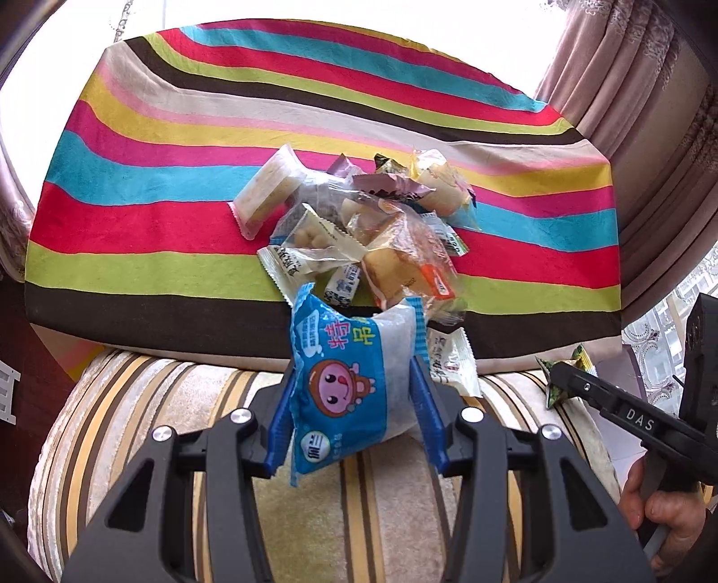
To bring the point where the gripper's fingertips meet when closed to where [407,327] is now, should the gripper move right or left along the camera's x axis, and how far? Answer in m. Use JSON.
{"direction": "right", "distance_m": 0.021}

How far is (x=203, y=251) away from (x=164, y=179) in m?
0.136

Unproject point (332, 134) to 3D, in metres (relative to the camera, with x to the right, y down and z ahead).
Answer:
(-0.036, -0.228, 0.346)

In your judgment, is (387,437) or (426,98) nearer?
(387,437)

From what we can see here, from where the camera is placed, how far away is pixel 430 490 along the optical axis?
108mm

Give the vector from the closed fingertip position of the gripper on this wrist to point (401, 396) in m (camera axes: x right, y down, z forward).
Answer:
(0.018, 0.006, -0.026)

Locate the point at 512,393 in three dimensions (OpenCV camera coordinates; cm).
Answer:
(12.0, 7.7, 18.2)

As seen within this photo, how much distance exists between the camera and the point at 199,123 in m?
0.284

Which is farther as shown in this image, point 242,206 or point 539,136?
point 539,136

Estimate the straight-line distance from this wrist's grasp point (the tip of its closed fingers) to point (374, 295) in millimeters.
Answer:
82

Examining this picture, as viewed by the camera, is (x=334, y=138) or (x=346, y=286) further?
(x=334, y=138)

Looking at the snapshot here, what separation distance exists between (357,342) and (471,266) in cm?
21.4

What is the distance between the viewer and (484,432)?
65mm

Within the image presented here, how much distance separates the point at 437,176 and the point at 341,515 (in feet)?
0.931

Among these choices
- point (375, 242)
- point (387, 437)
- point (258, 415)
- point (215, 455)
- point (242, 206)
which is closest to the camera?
point (215, 455)

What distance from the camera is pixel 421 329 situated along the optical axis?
0.408 feet

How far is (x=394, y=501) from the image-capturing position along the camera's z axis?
0.334ft

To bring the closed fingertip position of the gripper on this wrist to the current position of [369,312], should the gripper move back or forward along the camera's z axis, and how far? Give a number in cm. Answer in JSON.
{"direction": "forward", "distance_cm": 8.3}

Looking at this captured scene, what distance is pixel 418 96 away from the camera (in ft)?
1.462

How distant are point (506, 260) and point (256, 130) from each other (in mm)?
365

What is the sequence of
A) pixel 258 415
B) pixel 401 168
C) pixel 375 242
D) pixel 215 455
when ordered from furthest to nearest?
pixel 401 168
pixel 375 242
pixel 258 415
pixel 215 455

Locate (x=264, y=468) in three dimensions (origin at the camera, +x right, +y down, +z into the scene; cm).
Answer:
(-2.5, 4.7, 6.1)

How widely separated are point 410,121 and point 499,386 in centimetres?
45.3

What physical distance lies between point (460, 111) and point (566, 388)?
54.3 cm

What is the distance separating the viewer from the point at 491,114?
455 mm

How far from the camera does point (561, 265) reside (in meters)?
0.331

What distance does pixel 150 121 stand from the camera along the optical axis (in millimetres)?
245
